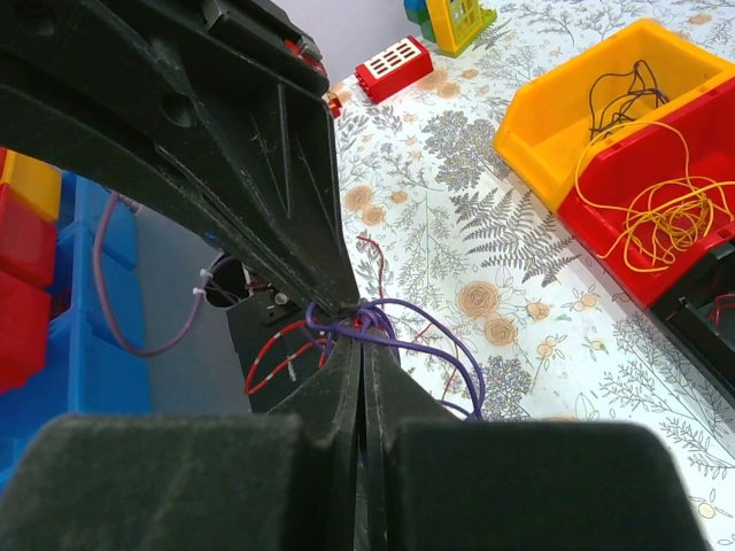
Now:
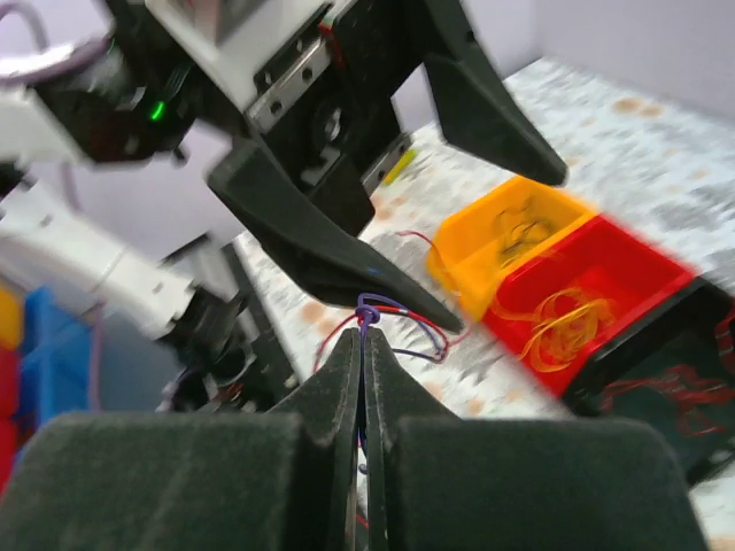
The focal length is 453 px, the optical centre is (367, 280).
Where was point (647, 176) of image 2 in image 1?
out of view
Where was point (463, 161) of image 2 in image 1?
[556, 22]
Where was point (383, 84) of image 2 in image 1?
out of view
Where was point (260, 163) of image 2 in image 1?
moved
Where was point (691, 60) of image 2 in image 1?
out of view
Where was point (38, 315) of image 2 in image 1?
[75, 189]
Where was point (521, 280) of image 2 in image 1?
[618, 159]
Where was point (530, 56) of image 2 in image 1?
out of view
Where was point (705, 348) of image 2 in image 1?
out of view
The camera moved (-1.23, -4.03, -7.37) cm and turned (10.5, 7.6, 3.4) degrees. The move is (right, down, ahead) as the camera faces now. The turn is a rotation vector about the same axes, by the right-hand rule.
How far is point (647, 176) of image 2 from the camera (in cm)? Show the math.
Same point in image 1: out of view, so can't triangulate
Depth by eye ≈ 62.1 cm
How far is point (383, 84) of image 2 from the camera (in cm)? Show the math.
Same point in image 1: out of view, so can't triangulate
Depth by eye ≈ 20.9 cm
